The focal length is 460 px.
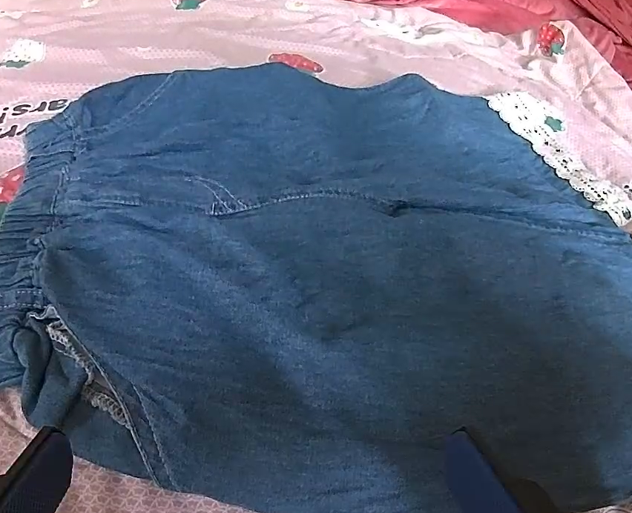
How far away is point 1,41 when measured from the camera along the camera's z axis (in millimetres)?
427

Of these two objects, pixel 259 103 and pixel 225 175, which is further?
pixel 259 103

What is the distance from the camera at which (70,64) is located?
382 millimetres

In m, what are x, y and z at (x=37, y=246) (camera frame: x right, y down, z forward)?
(-0.131, -0.008, 0.188)

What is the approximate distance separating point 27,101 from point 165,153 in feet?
0.60

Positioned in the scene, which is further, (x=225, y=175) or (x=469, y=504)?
(x=225, y=175)

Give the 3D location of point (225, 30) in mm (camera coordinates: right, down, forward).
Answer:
(-100, -278, 500)

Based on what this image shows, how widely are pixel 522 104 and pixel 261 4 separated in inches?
14.94

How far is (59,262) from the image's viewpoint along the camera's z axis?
0.18m

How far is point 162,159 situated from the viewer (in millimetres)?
265

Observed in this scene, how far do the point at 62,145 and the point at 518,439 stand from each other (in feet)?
1.02

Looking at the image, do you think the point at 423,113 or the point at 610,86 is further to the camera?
the point at 610,86

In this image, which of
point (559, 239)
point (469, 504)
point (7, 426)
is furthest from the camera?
point (559, 239)

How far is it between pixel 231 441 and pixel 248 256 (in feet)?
0.30

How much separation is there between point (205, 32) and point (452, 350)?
45.5 centimetres

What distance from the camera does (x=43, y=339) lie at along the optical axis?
0.519 ft

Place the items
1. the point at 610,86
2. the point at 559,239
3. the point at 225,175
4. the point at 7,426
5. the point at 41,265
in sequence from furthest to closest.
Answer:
the point at 610,86 > the point at 559,239 > the point at 225,175 > the point at 41,265 > the point at 7,426

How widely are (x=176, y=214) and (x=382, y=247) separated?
10.9 centimetres

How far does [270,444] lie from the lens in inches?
6.12

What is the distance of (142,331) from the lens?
0.550 feet

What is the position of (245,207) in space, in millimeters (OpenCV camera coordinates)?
(-38, -27, 245)

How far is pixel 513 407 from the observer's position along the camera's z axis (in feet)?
0.63

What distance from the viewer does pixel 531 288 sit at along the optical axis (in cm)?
24.9
